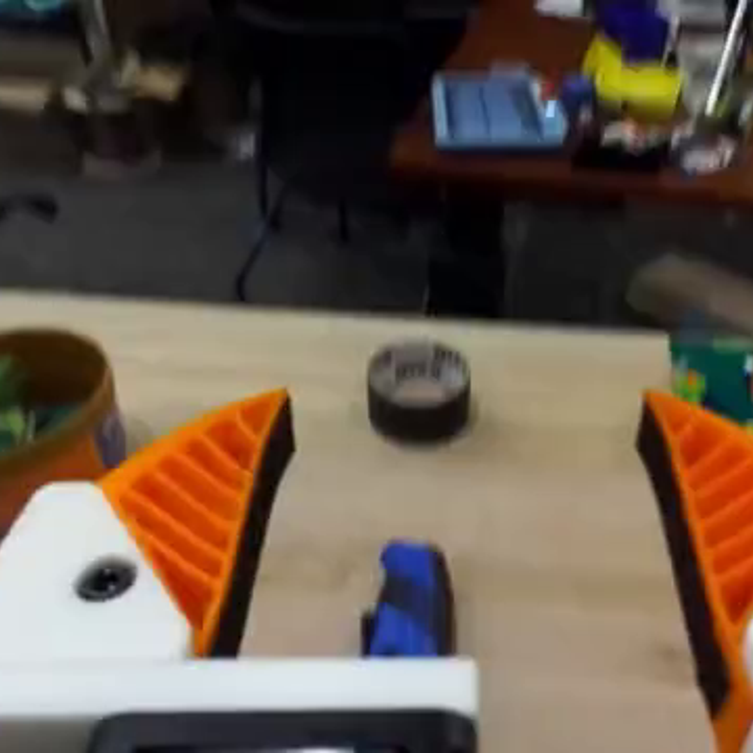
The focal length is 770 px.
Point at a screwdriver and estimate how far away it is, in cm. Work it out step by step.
Pixel: (404, 597)
Edges: (377, 598), (452, 598)
Size in the image = 452 - 377 = 75 px
Physical size: about 4.7 cm
Distance from the camera = focal length * physical size / size in the image = 770 * 4.7 / 75 = 48.3 cm
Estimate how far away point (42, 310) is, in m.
0.749
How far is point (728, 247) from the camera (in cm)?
267.7
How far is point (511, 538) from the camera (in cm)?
55.5
